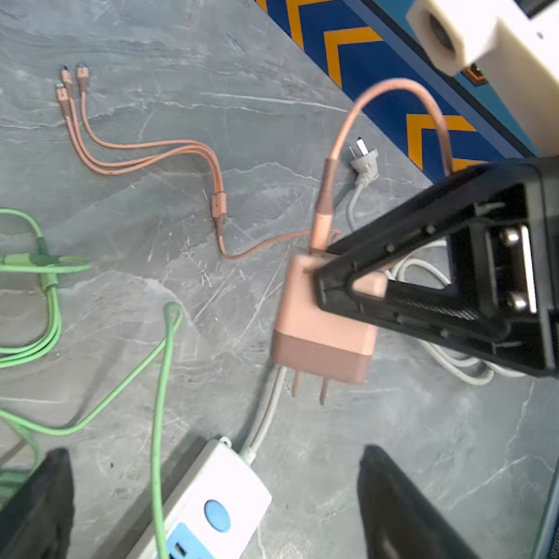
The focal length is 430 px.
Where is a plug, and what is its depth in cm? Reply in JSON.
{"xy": [324, 344], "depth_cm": 17.8}
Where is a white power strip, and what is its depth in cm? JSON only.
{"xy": [217, 503], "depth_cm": 27.8}
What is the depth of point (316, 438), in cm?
34.9
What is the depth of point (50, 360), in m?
0.31
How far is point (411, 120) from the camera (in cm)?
60.4
